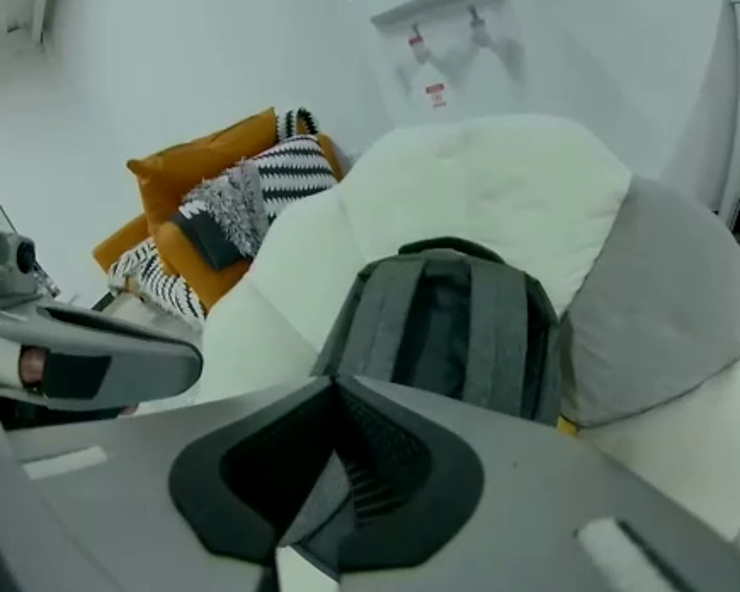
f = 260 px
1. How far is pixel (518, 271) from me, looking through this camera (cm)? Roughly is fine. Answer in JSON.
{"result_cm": 29}
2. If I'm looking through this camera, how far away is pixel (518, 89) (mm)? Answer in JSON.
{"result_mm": 335}
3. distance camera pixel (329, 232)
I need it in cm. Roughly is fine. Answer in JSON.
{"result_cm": 46}
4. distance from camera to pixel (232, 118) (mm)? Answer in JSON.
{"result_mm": 838}
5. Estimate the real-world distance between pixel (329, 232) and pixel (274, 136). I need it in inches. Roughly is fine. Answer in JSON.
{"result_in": 21}
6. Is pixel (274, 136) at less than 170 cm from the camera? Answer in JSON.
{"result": true}
